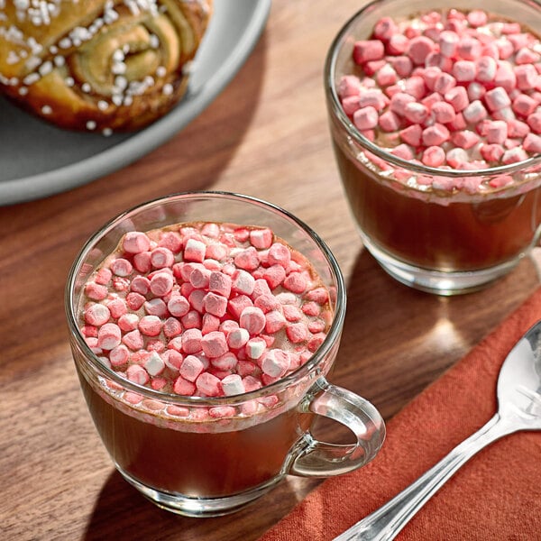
Query: Which one's nearer, the glass rim located at (191, 398) or the spoon handle located at (423, 488)?
Result: The glass rim sits closer.
Query: What is the depth value of the glass mug located at (181, 422)?
Result: Somewhere near 41.0 centimetres.
Query: Which one is closer up, the spot at (44, 233) or the clear glass mug handle located at (347, 417)?
Result: Pretty sure it's the clear glass mug handle located at (347, 417).
Query: depth from camera for the spot at (536, 179)
Result: 48.4 centimetres, roughly.
Query: What's the spatial distance between the spoon handle located at (423, 488) and the glass mug located at (181, 422)?
Result: Around 9.9 centimetres.
Query: how far away is the clear glass mug handle located at (347, 417) from the glass rim located at (191, 398)
Result: My estimate is 5.2 centimetres.
Query: What is the distance between the camera and the spot at (435, 223)?
Result: The spot at (435, 223) sits about 49.7 centimetres away.
Query: What's the camera depth reading for the spot at (168, 317)?
Result: Roughly 44.0 centimetres.
